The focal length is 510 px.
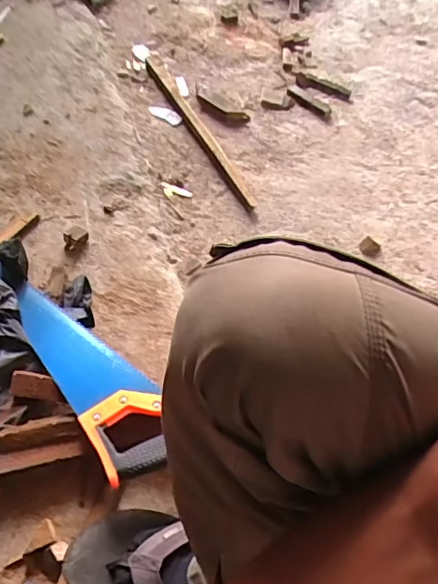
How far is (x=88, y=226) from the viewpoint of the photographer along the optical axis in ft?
2.80

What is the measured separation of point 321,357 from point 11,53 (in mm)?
1076

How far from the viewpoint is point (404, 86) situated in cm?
115.9

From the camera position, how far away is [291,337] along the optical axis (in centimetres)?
25.4

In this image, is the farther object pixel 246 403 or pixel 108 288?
pixel 108 288

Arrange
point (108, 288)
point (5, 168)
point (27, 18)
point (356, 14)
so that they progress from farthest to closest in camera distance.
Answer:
point (356, 14) > point (27, 18) > point (5, 168) > point (108, 288)

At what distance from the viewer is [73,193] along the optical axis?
894 mm

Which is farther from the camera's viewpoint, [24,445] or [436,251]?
[436,251]

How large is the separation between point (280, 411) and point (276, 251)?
8.9 centimetres

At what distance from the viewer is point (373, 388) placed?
267mm

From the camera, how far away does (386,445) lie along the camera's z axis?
0.29 m

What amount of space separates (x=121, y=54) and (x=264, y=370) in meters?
1.04

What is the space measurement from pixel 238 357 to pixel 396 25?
1295mm

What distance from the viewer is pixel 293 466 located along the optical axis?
288mm

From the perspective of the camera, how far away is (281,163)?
1009 millimetres

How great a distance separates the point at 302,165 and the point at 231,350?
0.81 m

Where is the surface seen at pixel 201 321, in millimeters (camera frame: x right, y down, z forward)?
(-10, 16, 276)

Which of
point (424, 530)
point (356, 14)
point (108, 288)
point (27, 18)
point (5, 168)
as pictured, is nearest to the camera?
point (424, 530)

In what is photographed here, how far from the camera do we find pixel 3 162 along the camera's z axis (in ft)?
3.02

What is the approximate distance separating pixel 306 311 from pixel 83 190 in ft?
2.37

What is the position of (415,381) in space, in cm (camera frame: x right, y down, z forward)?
(10.5, 4.8, 27.7)

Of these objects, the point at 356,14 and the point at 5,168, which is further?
the point at 356,14

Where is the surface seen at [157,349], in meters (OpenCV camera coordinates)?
(-0.091, 0.085, 0.757)
